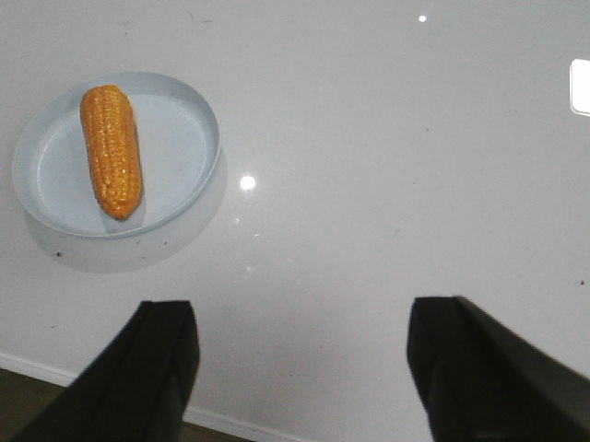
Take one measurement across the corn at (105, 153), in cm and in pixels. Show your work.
True size ≈ 4.2 cm
Endpoints: (88, 157), (138, 148)
Apparent size = √((138 - 88)² + (157 - 148)²) = 51 px
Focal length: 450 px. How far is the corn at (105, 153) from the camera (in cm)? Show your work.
Depth = focal length · true size / apparent size = 450 · 4.2 / 51 = 37.1 cm
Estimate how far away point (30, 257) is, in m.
0.386
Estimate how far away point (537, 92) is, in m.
0.471
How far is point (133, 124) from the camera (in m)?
0.423
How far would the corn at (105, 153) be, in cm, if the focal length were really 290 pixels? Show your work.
Depth = focal length · true size / apparent size = 290 · 4.2 / 51 = 23.9 cm
